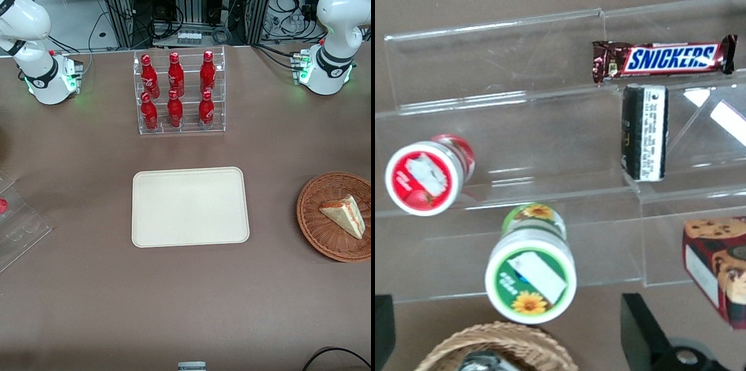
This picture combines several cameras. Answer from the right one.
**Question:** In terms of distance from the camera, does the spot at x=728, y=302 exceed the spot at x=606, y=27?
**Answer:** no

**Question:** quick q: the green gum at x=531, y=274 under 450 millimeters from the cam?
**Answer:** yes

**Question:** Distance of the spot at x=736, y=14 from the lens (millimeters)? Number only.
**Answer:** 423

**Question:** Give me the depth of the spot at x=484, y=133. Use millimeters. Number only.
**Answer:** 440

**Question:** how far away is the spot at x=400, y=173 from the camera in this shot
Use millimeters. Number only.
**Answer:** 274

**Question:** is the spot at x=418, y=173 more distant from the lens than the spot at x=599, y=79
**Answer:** no

